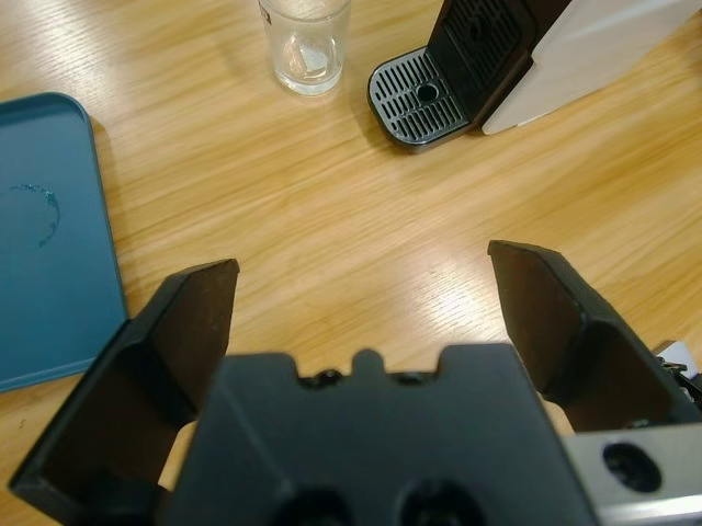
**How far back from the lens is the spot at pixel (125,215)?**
Roughly 27.8 cm.

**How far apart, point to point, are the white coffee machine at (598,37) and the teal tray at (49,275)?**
Around 45.0 cm, point to point.

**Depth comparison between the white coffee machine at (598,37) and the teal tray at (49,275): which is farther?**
It's the teal tray.

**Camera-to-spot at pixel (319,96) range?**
It's roughly 31.1 cm from the lens.

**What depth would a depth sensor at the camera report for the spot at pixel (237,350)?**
Close to 27.8 cm.

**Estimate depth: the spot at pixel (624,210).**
Roughly 34.0 cm.

